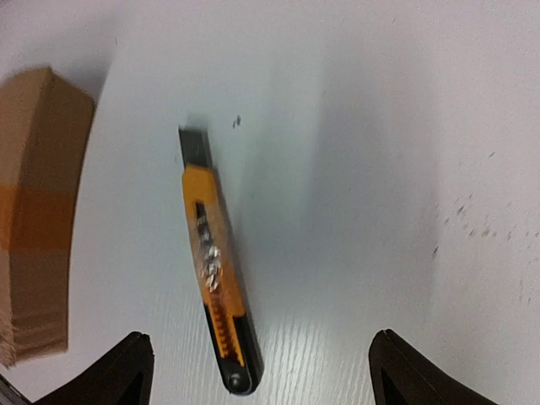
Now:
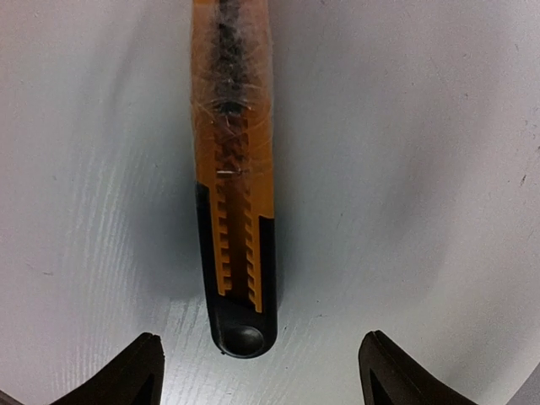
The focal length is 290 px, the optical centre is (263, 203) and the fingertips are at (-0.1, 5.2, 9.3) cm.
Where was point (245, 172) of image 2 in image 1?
[222, 295]
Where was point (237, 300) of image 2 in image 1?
[231, 360]
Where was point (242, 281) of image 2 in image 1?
[233, 351]
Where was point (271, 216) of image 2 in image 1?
[239, 316]
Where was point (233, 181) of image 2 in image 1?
[218, 300]
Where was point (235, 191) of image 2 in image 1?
[220, 306]
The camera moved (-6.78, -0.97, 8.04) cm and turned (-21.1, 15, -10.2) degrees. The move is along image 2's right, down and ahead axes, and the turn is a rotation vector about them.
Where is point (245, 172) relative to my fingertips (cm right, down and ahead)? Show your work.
In image 1: (222, 295)
Lens distortion: small
Corrected for the turn = (222, 295) rotated by (21.1, -15, 10.2) degrees = (136, 172)
Parallax in x = 136 - 245 = -109 px
Pixels from centre = 136 - 263 = -127 px
Depth = (focal length * move right - pixels from centre * move ahead) / parallax = (290 * (-6.78) - (-127) * 8.04) / (-109) = (-1966.2 - (-1021.08)) / (-109) = -945.12 / (-109) = 8.7 cm
Right of the camera = (x - centre x) * depth / focal length = (245 - 263) * 8.7 / 290 = -0.5 cm
Down from the camera = (y - centre y) * depth / focal length = (172 - 203) * 8.7 / 290 = -0.9 cm
Offset = (right, down, depth) - fingertips = (-0.5, -0.9, 8.7) - (-0.1, 5.2, 9.3) = (-0.4, -6.1, -0.6) cm
Is that point where the fingertips would close? no
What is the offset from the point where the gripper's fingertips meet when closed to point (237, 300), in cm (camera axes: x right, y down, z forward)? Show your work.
In image 1: (231, 360)
Lens distortion: significant, but it mostly cancels in the depth
Corrected for the turn = (231, 360) rotated by (21.1, -15, 10.2) degrees = (140, 232)
Parallax in x = 140 - 237 = -97 px
Pixels from centre = 140 - 263 = -123 px
Depth = (focal length * move right - pixels from centre * move ahead) / parallax = (290 * (-6.78) - (-123) * 8.04) / (-97) = (-1966.2 - (-988.92)) / (-97) = -977.28 / (-97) = 10.1 cm
Right of the camera: about -1.0 cm
Down from the camera: about 3.5 cm
Offset = (right, down, depth) - fingertips = (-1.0, 3.5, 10.1) - (-0.1, 5.2, 9.3) = (-0.9, -1.7, 0.8) cm
Is that point where the fingertips would close? maybe
